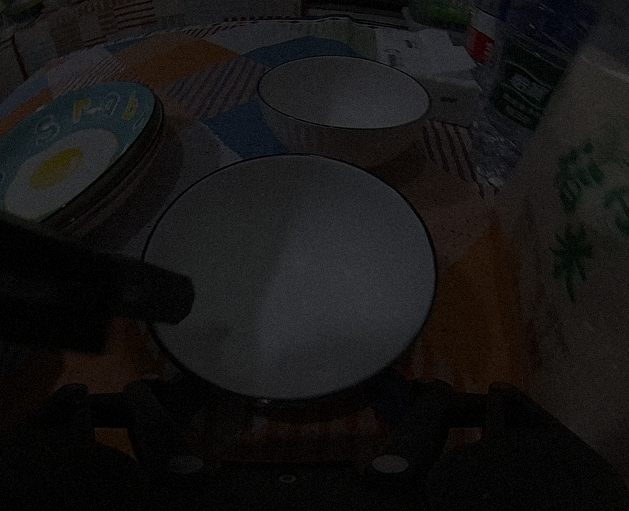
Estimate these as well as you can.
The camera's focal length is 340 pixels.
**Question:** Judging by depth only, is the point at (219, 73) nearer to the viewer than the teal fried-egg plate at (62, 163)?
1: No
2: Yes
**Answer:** 1

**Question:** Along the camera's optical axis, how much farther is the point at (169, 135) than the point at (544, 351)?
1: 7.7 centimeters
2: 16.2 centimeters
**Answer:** 2

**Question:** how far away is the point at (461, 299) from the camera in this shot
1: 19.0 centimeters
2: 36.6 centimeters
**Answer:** 1

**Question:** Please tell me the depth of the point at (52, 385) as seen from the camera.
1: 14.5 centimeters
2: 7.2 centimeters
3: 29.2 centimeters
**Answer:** 1

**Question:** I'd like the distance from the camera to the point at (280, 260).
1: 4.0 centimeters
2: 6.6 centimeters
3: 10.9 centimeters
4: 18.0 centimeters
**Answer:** 4

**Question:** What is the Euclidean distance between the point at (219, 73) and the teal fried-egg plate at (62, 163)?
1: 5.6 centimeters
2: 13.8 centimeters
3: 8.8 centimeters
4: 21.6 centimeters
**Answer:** 4

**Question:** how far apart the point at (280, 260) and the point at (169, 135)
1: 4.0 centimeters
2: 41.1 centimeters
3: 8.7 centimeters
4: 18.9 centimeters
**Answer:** 4

